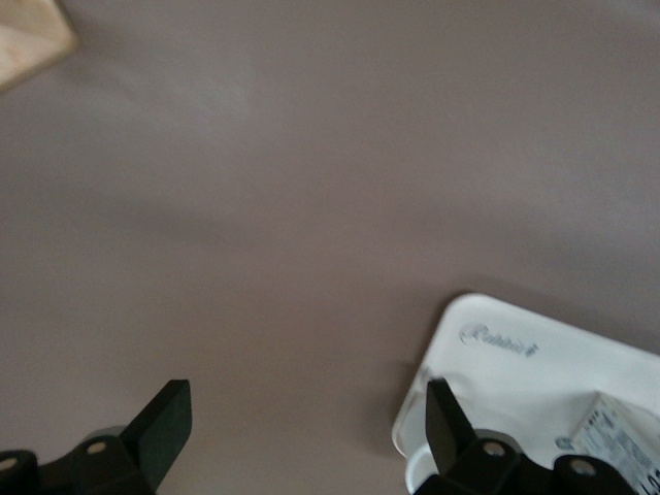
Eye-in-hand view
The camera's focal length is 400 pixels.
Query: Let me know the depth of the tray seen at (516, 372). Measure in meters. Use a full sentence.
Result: The tray seen at (516, 372) is at a depth of 0.455 metres.
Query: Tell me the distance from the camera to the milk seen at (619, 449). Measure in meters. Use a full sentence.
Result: The depth of the milk seen at (619, 449) is 0.402 metres.
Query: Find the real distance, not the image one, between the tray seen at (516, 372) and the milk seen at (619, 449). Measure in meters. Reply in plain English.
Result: Straight-line distance, the tray seen at (516, 372) to the milk seen at (619, 449): 0.114 metres.
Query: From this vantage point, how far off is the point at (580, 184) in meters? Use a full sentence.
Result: The z-distance from the camera to the point at (580, 184) is 0.409 metres.
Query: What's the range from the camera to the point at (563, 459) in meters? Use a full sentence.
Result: From the look of it, the point at (563, 459) is 0.100 metres from the camera.
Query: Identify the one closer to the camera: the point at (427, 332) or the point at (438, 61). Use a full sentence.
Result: Of the point at (438, 61) and the point at (427, 332), the one nearer the lens is the point at (438, 61).
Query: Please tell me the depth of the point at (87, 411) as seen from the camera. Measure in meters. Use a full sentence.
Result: The depth of the point at (87, 411) is 0.508 metres.
